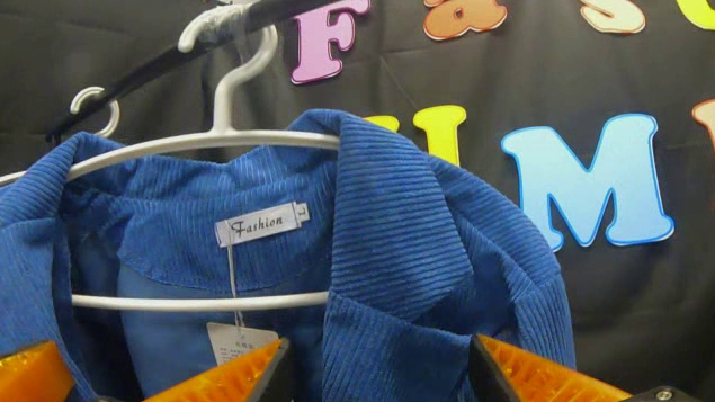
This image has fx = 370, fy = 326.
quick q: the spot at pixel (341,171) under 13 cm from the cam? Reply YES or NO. NO
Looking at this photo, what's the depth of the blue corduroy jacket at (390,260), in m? 0.158 m or so.
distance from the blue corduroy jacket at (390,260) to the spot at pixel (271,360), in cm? It comes to 7.2 cm.
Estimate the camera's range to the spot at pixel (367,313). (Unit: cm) The spot at pixel (367,313) sits about 15.4 cm away.
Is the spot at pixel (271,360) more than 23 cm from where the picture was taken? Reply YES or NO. NO
